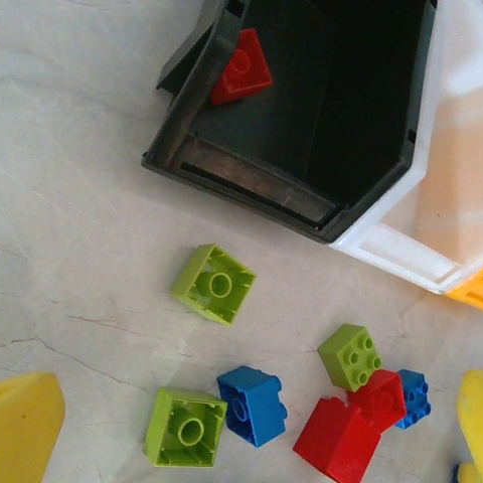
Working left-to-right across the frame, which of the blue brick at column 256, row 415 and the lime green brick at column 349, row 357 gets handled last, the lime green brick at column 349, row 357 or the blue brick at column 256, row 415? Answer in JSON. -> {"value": "the lime green brick"}
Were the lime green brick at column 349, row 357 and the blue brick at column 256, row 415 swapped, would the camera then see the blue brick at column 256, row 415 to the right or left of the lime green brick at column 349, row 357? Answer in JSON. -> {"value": "right"}
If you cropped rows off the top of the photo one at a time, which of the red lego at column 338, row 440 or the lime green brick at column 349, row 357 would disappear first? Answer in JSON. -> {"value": "the lime green brick"}
